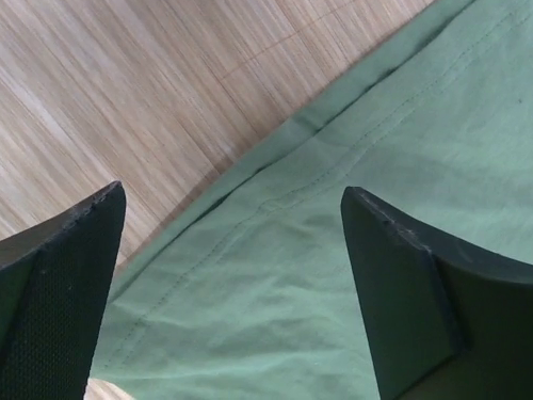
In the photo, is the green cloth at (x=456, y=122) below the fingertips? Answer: No.
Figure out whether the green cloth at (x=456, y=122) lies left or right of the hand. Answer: Right.
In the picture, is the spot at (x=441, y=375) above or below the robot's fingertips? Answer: Below.
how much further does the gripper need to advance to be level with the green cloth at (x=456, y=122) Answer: 5.1 centimetres.
